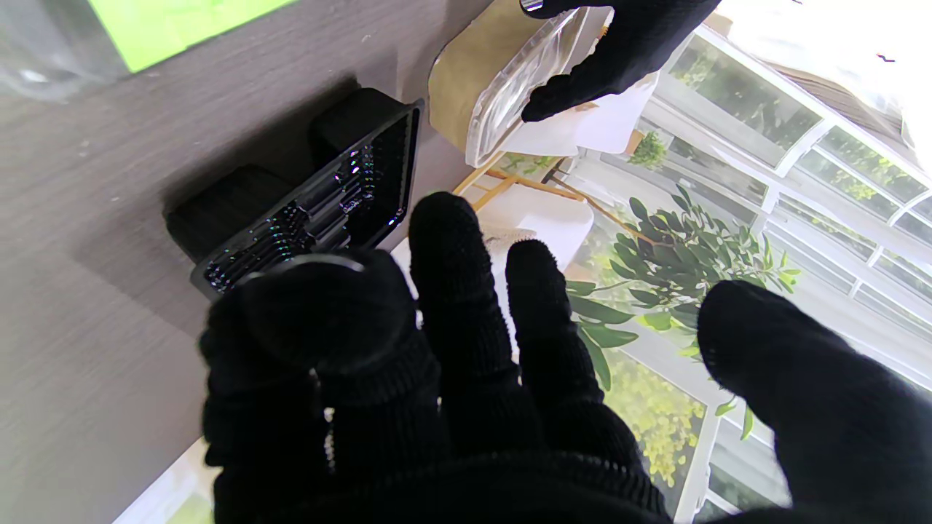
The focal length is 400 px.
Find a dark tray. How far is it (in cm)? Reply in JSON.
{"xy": [257, 220], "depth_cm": 18.6}
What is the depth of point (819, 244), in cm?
65.4
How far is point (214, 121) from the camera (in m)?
0.17
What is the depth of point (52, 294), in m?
0.16
